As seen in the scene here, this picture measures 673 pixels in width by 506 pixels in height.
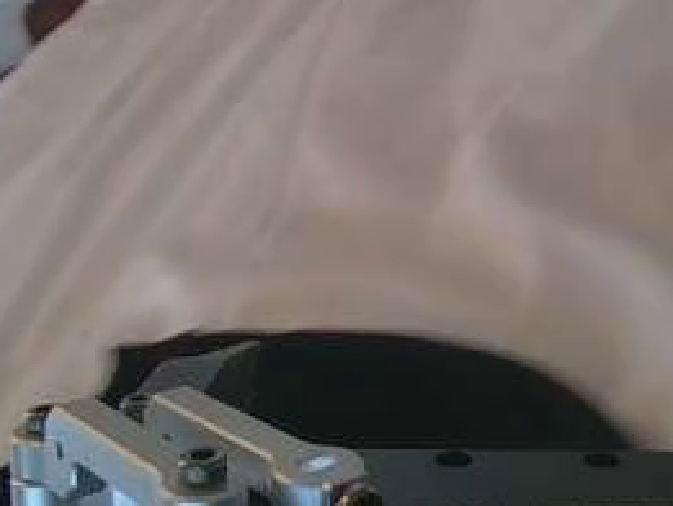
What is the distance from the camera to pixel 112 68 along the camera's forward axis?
79.4 centimetres

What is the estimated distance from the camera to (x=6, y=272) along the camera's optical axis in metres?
0.598

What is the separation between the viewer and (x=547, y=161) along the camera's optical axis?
33.8cm

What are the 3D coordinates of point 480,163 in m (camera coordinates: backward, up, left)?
(-0.360, 0.032, -0.052)

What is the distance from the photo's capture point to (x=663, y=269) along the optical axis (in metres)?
0.272

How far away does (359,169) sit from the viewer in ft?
1.350

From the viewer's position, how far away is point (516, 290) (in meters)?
0.300

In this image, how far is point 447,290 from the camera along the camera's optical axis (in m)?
0.319

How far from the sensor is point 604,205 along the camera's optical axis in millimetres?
305

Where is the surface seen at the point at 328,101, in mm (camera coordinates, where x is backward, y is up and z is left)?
(-473, 71, 3)

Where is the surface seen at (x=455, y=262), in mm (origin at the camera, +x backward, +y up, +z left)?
(-327, -3, -39)

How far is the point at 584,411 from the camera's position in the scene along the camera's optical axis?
243mm
